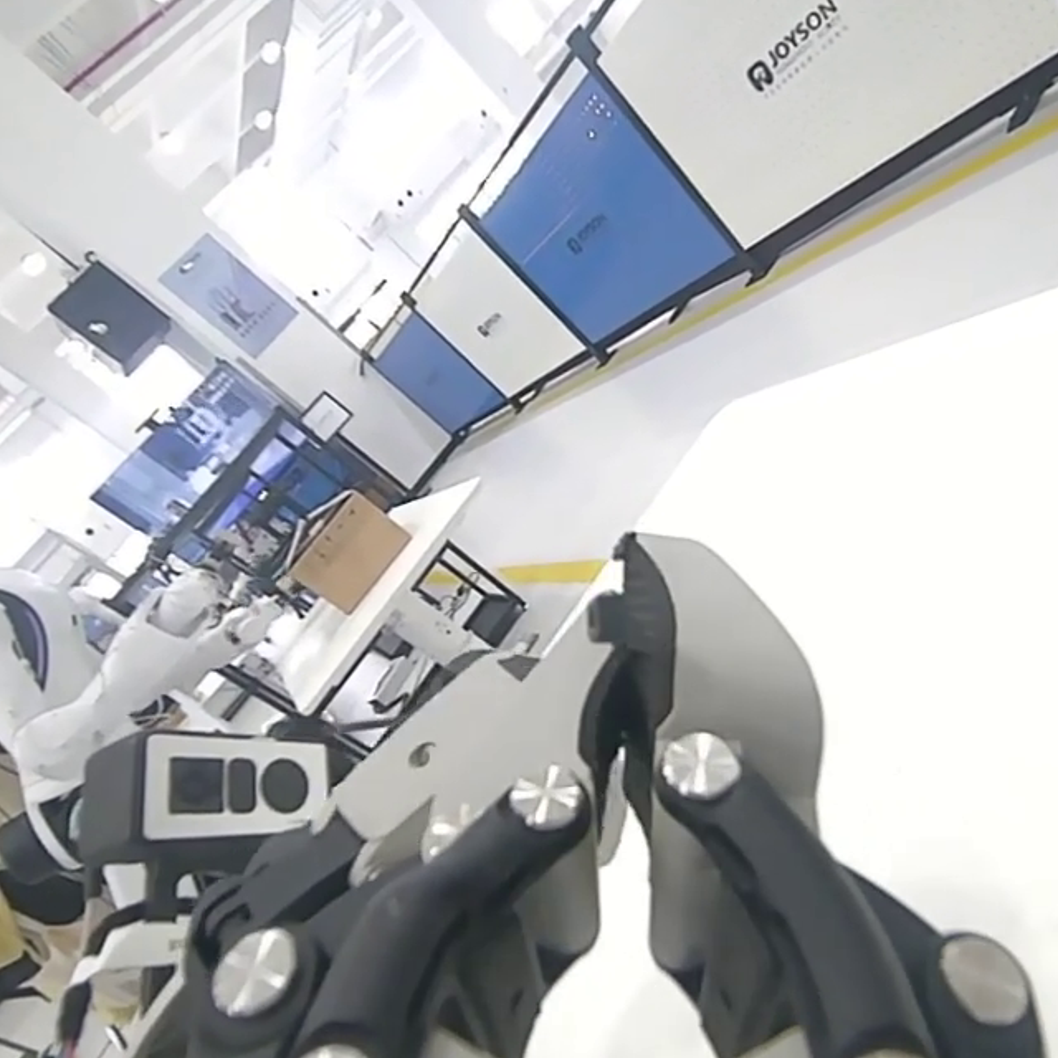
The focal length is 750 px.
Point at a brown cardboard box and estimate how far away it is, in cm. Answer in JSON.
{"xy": [359, 541], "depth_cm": 167.8}
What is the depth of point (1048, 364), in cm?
39.5
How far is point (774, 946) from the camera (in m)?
0.076
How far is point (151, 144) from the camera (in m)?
4.555
